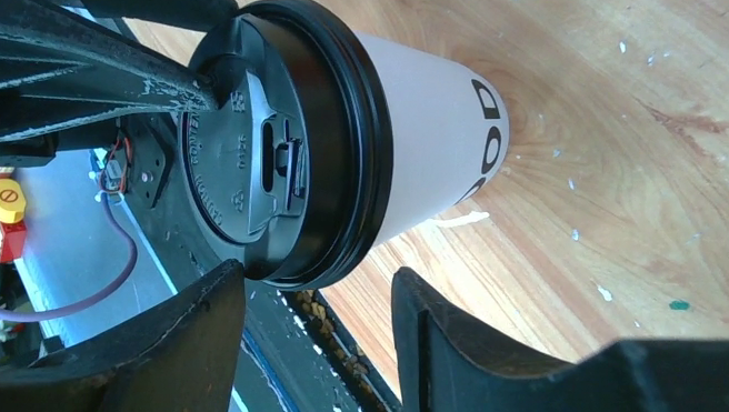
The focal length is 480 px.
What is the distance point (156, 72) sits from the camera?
13.4 cm

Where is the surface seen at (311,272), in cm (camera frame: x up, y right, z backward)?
(-1.9, -1.5, -13.6)

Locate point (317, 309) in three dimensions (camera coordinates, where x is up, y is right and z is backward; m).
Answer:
(-0.074, -0.034, -0.339)

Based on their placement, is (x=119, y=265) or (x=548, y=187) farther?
(x=119, y=265)

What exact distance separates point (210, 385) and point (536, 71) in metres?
0.174

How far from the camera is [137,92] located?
0.469ft

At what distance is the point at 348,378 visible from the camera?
1.039 ft

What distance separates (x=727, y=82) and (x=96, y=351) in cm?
19.8

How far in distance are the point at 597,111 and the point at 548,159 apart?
26 millimetres

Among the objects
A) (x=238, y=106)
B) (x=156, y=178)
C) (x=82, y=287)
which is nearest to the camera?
(x=238, y=106)

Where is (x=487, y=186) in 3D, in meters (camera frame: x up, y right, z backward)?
(0.009, 0.057, -0.225)

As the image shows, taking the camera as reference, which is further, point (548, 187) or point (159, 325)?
point (548, 187)

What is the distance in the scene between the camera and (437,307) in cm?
10.4

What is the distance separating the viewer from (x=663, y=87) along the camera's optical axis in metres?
0.176

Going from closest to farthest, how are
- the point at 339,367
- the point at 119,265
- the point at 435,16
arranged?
1. the point at 435,16
2. the point at 339,367
3. the point at 119,265

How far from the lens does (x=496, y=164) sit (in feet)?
0.688

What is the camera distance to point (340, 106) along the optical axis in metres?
0.122

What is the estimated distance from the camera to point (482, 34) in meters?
0.215

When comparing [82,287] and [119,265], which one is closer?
[119,265]

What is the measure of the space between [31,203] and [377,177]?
2.554ft

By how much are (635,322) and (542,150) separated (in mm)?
78

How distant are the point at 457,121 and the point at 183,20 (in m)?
0.099

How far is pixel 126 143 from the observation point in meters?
0.440
